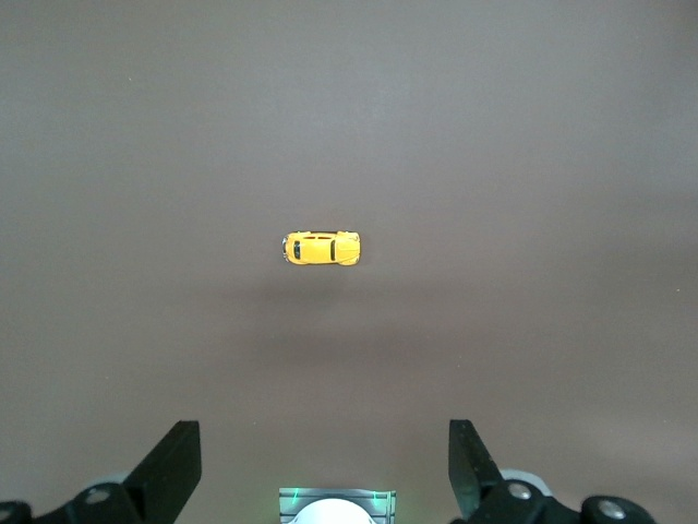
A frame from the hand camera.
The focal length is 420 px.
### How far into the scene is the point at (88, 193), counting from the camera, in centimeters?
60.3

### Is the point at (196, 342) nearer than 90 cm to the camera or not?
yes

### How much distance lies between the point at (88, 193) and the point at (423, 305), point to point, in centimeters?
51.4

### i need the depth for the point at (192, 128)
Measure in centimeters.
58.4

